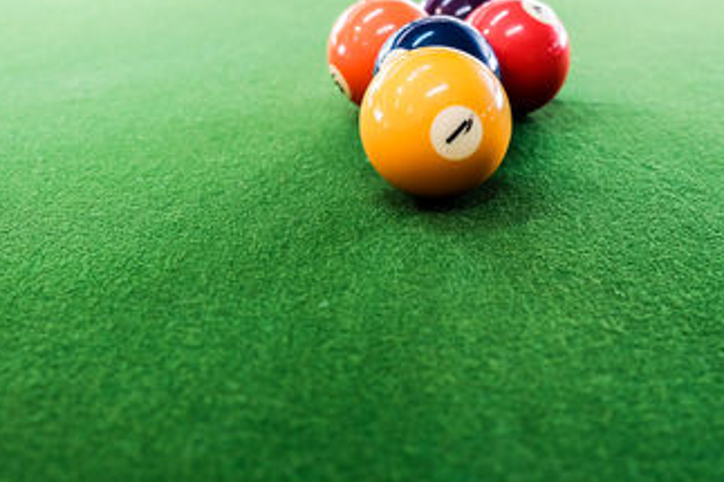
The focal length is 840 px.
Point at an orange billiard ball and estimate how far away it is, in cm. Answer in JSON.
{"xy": [435, 122], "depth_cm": 32.2}
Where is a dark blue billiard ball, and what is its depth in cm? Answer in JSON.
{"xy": [438, 39], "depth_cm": 36.9}
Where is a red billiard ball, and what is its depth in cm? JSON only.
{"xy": [525, 48], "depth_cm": 40.1}
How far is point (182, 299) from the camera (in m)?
0.287
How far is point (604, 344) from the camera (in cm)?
26.5
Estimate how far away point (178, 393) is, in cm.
24.9
